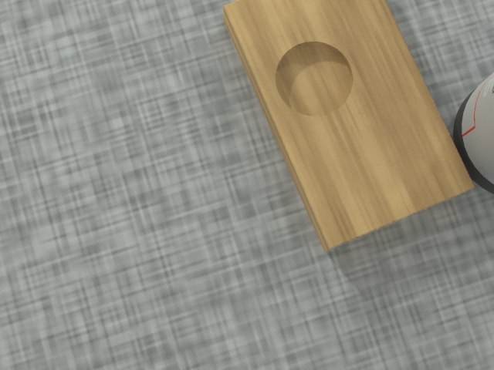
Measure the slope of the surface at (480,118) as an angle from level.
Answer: About 90°
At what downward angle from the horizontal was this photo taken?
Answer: About 81°
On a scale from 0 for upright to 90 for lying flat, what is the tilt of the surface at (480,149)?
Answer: About 0°
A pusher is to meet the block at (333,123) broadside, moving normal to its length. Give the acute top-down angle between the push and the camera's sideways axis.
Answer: About 27°
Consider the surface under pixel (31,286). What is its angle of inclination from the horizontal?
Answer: About 0°
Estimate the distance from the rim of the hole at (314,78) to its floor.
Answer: About 7 millimeters
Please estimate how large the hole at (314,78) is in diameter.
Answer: About 40 millimeters
